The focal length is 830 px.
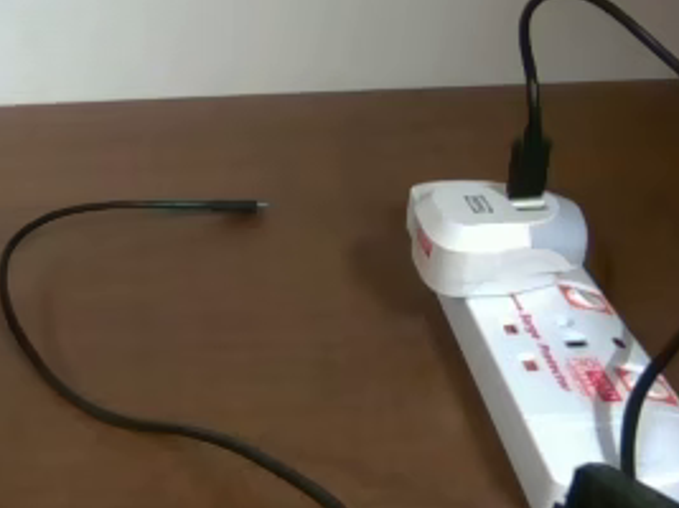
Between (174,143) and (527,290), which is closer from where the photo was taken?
(527,290)

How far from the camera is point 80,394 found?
0.341 m

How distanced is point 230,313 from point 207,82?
0.856ft

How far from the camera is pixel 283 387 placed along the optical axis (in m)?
0.360

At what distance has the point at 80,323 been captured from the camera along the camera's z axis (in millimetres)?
381

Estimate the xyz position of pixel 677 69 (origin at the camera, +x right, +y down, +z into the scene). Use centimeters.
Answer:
(24.5, -13.8, 66.4)

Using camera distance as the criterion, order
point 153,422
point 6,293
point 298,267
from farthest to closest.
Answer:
point 298,267 > point 6,293 > point 153,422

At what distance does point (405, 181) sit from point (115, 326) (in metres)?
0.213

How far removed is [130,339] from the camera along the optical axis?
376 mm

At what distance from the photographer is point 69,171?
0.505 meters

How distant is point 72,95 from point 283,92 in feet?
0.521

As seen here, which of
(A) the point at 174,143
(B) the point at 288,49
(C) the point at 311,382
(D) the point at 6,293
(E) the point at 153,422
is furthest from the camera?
(B) the point at 288,49

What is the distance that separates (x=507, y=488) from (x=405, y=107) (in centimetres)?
34.1

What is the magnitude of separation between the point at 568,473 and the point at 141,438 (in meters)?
0.155

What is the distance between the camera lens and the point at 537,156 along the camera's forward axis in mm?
372

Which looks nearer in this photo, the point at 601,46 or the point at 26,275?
the point at 26,275

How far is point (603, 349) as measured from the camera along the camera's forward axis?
35.8 centimetres

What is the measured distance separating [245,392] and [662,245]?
0.251 metres

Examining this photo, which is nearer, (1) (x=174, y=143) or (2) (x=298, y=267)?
(2) (x=298, y=267)

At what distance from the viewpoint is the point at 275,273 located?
0.428 meters

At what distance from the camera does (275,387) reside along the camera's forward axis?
1.180 ft

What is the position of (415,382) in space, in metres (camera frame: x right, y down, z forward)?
(0.030, 0.054, 0.370)

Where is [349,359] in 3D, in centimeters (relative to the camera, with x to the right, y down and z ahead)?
(0.3, 4.6, 37.9)
